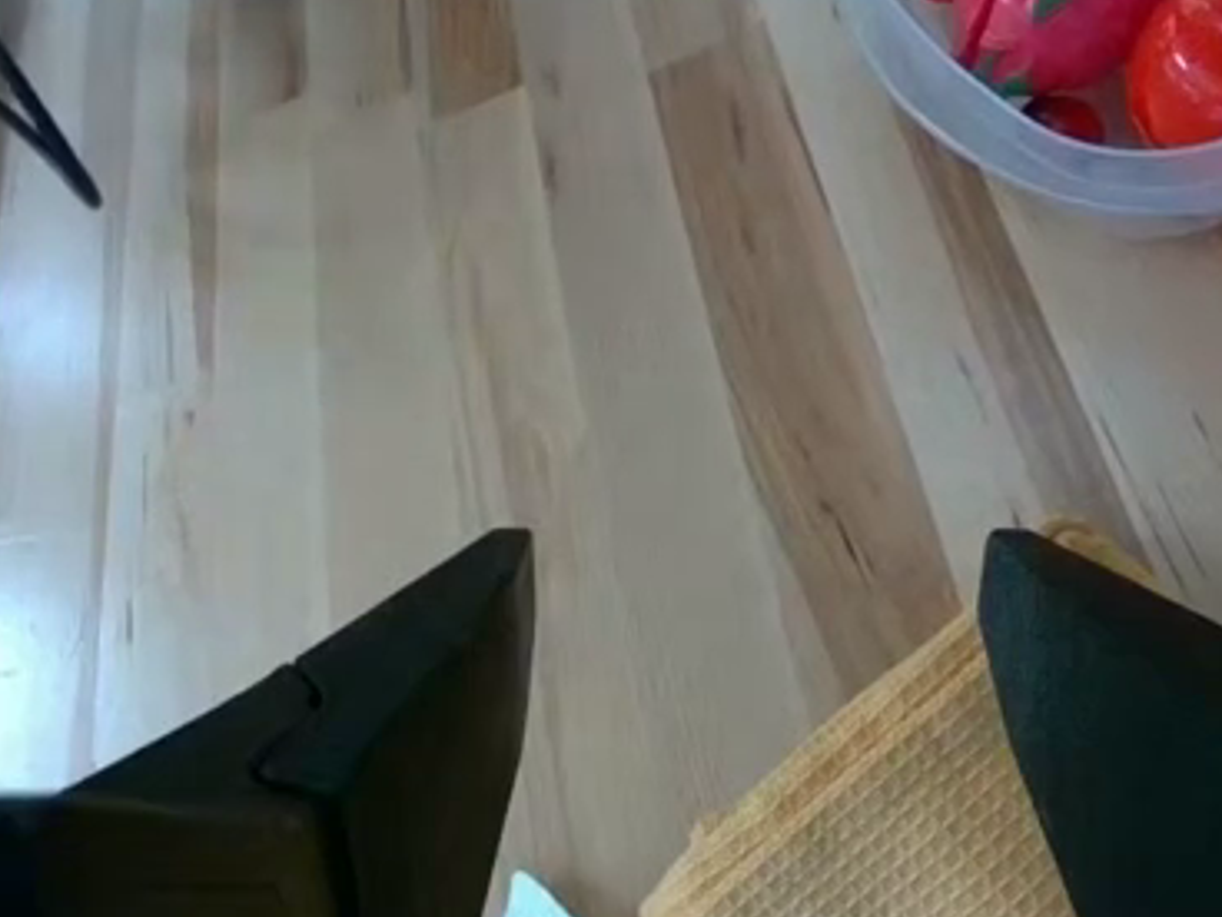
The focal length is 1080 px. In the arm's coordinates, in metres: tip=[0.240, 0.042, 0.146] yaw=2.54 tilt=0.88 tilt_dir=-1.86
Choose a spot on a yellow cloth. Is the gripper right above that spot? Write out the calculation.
Yellow cloth: at (868, 875)
Going straight down, the gripper lands at: (956, 761)
Gap right in the image ≈ -0.020 m
Gap up in the image ≈ -0.020 m
Image right, in the arm's axes = (cos(yaw), sin(yaw)) = (cos(2.54), sin(2.54)) = (-0.824, 0.566)
Image up, in the arm's axes = (-sin(yaw), cos(yaw)) = (-0.566, -0.824)
Move = gap right × image right + gap up × image up = -0.020 × (-0.824, 0.566) + (-0.020) × (-0.566, -0.824) = (0.028, 0.005) m
Target = tip + move = (0.240, 0.042) + (0.028, 0.005) = (0.268, 0.047) m
Distance to move = √(0.028² + 0.005²) = 0.028 m
Lined up (within 0.02 m)? 0.028 ≥ 0.02, so no
